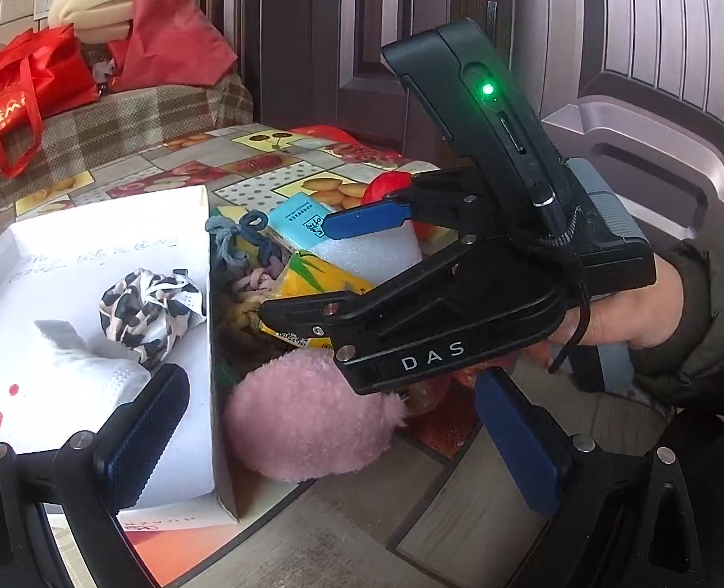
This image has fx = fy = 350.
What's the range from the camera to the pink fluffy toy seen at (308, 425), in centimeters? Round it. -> 13 cm
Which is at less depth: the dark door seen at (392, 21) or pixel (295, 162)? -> pixel (295, 162)
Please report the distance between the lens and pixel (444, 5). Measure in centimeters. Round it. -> 53 cm
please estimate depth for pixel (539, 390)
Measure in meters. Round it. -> 0.19 m
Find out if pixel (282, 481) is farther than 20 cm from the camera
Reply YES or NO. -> NO
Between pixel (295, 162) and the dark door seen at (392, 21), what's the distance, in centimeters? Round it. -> 51 cm
